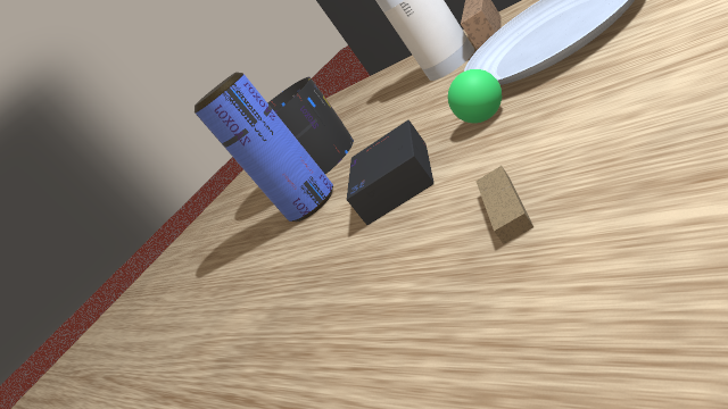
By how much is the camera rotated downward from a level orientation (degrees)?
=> about 20 degrees
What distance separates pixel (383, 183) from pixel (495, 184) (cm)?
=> about 9.9 centimetres
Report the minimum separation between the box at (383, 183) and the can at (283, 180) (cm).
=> about 4.5 centimetres
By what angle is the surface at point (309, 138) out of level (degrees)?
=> about 88 degrees
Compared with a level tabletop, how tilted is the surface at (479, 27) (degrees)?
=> about 90 degrees
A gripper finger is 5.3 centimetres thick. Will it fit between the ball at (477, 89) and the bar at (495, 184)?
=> yes
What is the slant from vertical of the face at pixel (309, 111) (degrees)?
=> about 1 degree
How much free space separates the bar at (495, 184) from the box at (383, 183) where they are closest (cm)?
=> about 6.0 centimetres
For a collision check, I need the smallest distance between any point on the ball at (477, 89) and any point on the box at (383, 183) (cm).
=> about 3.4 centimetres
